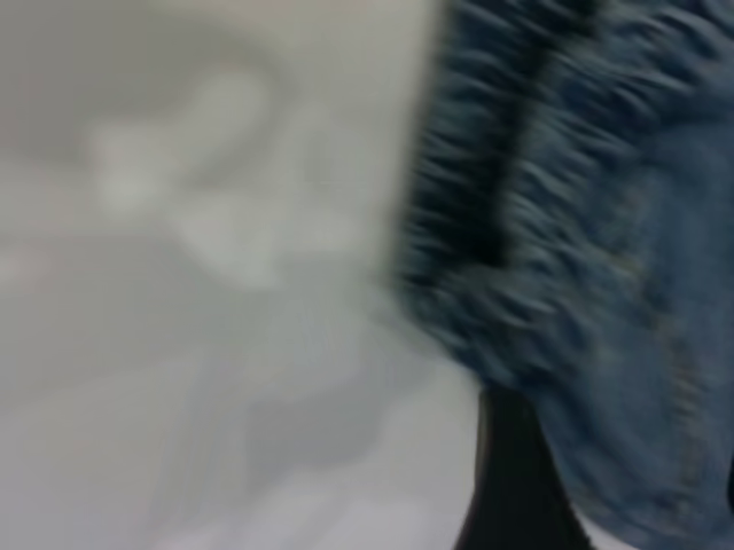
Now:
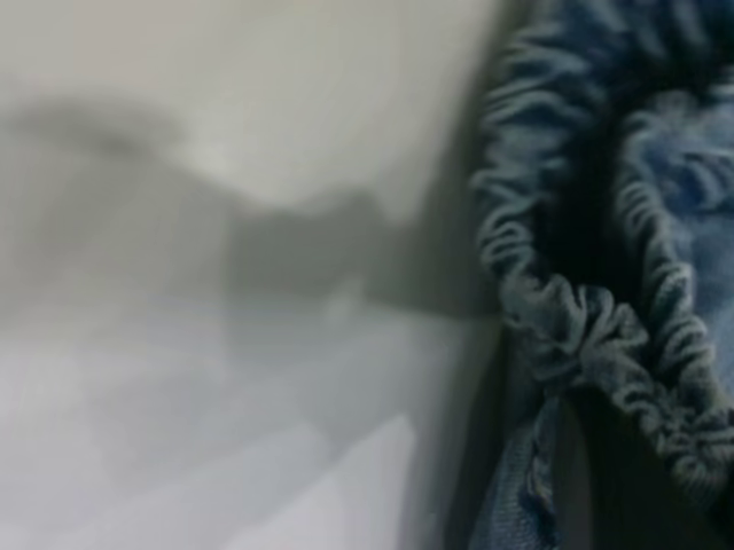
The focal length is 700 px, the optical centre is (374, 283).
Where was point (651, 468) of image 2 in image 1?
on the gripper
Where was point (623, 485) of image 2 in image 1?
on the gripper
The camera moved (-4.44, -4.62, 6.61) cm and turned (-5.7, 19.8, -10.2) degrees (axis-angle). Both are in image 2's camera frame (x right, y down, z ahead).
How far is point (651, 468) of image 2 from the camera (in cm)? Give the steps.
Match in image 1: it moves with the camera, so can't triangulate
Depth by eye: about 10.1 cm
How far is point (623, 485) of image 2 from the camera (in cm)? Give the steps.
Match in image 1: it moves with the camera, so can't triangulate
Depth by eye: about 9.4 cm
